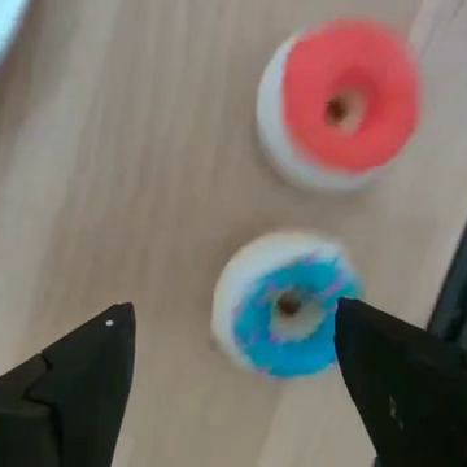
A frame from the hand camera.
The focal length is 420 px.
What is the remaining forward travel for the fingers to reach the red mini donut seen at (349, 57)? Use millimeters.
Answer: Around 39 millimeters.
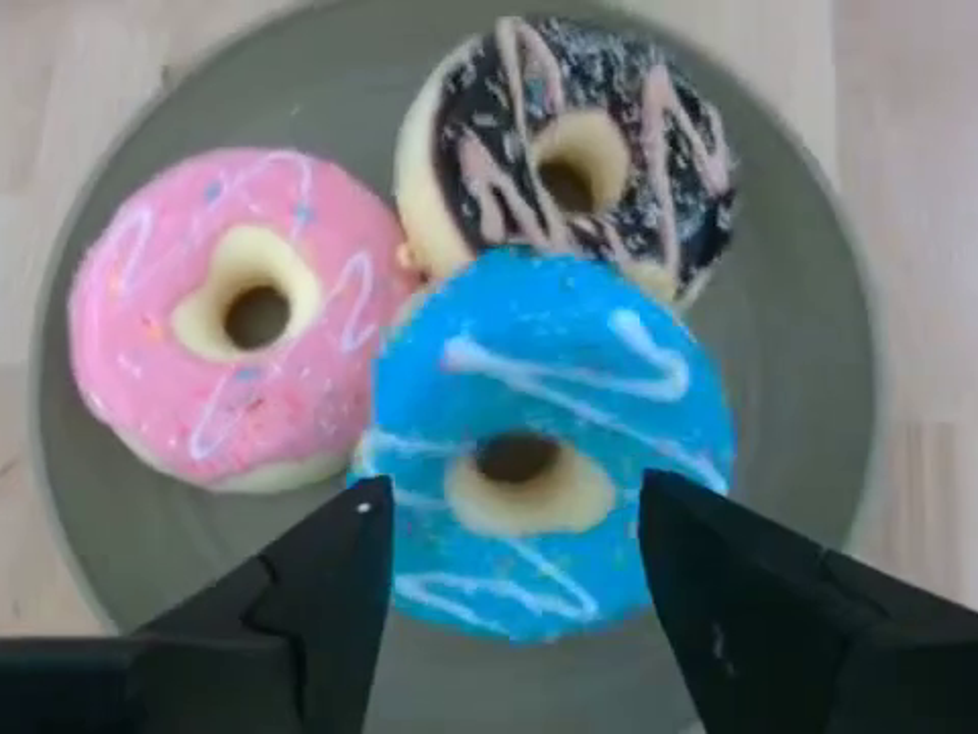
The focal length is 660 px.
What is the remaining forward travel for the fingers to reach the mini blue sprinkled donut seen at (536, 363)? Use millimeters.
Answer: Around 12 millimeters.
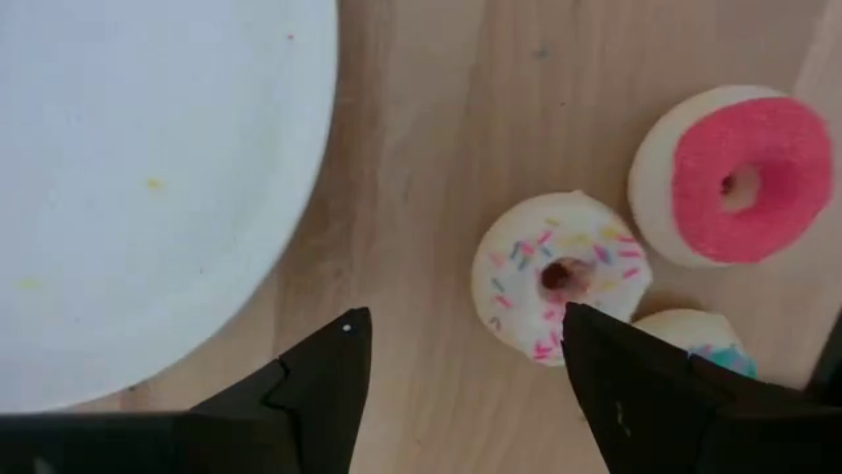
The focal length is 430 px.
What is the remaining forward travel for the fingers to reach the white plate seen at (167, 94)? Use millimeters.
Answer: Around 21 millimeters.
